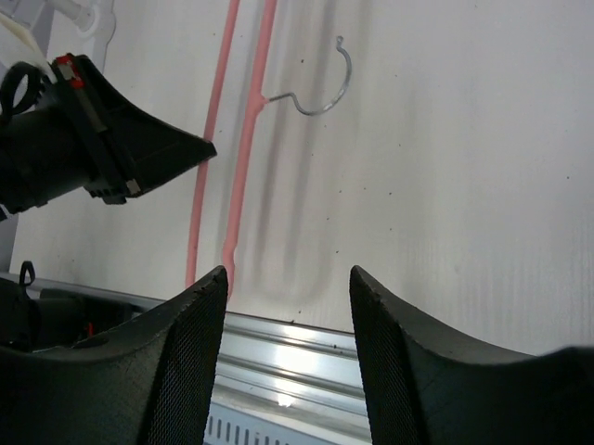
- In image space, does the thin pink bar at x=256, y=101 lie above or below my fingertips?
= above
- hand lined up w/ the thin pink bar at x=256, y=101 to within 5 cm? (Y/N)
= N
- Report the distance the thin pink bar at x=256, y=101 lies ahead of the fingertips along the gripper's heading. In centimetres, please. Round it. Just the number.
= 28
